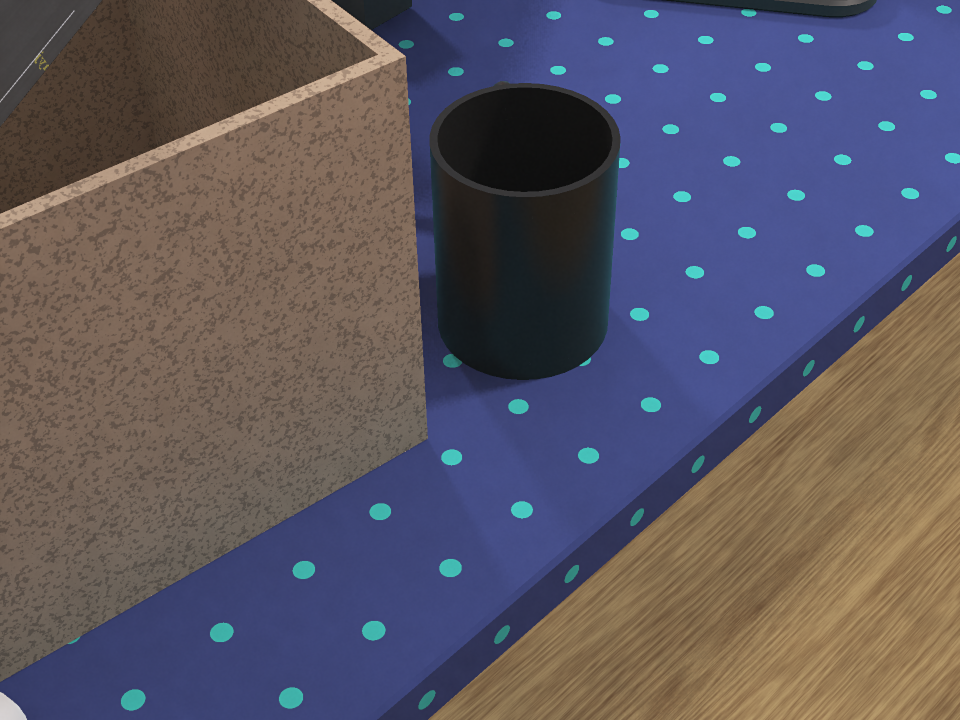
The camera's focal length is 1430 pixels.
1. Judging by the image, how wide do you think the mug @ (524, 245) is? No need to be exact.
0.07 m
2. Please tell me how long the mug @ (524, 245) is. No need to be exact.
0.11 m
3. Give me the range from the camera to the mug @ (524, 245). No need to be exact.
0.52 m
